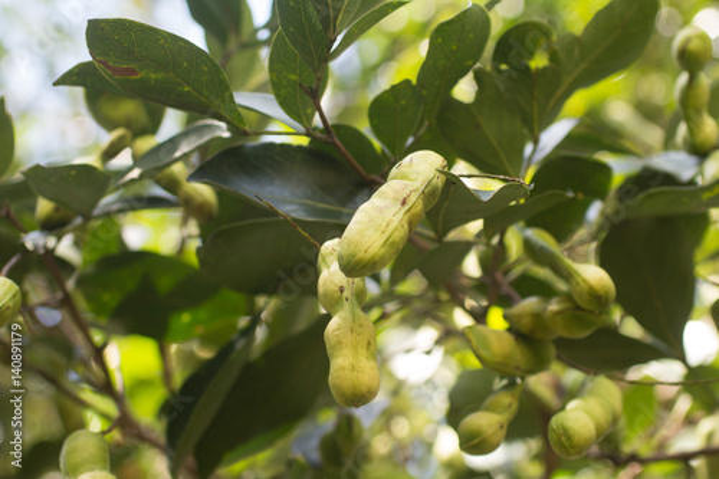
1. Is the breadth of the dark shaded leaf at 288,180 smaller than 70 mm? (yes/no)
yes
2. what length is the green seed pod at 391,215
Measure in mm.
approximately 51 mm
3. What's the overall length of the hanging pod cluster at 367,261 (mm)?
approximately 88 mm
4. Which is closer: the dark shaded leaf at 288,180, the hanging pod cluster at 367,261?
the hanging pod cluster
